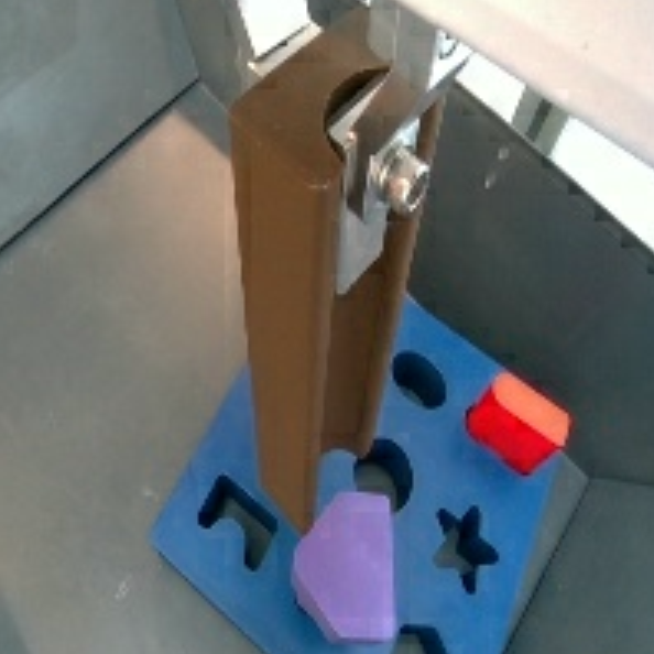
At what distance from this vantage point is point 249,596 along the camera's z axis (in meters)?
0.340

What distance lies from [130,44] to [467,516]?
0.464m

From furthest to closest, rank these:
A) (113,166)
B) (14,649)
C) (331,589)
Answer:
(113,166) → (14,649) → (331,589)

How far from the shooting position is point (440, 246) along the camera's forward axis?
1.507 feet

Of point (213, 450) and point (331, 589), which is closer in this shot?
point (331, 589)

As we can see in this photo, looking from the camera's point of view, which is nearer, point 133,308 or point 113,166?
point 133,308

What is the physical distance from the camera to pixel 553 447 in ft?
1.153

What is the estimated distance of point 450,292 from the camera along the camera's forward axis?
47.5 cm

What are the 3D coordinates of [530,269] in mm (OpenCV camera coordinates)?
(158, -34, 413)

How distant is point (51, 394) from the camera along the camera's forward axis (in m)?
0.424

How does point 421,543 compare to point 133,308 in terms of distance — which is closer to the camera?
point 421,543

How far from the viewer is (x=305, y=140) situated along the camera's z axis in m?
0.107

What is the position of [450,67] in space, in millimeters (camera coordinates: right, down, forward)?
(26, -41, 111)

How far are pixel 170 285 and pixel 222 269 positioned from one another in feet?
0.165

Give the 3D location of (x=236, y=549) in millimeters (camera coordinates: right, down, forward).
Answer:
(-62, 115, 349)

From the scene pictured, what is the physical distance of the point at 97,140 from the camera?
505mm

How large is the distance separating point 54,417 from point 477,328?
37.2cm

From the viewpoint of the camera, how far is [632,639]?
0.347 meters

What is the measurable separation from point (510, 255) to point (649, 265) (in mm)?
97

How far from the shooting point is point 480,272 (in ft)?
1.458

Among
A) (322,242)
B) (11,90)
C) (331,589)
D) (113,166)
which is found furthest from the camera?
(113,166)

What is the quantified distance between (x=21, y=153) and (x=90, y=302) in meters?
0.128

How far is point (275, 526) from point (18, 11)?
16.51 inches
